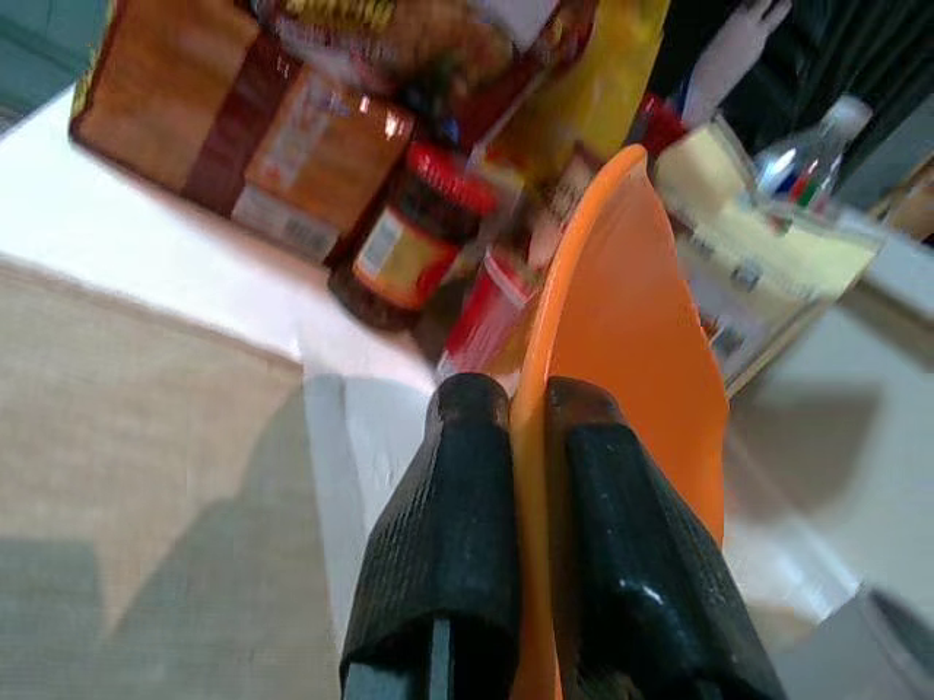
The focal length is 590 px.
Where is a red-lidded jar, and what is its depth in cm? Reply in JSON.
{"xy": [435, 207], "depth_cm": 34.5}
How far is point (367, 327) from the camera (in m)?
0.376
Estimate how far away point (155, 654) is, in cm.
15.8
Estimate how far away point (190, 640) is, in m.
0.166
